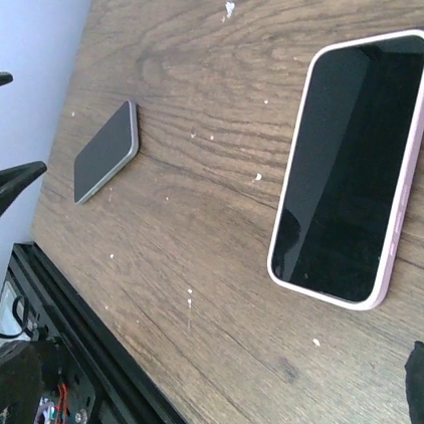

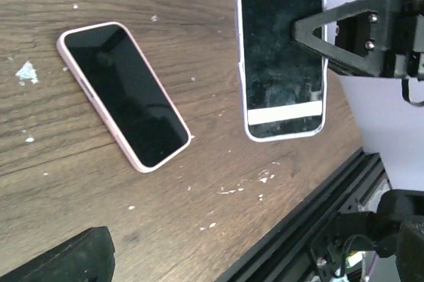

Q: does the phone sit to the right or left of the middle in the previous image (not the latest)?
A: right
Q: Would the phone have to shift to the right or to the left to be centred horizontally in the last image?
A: right
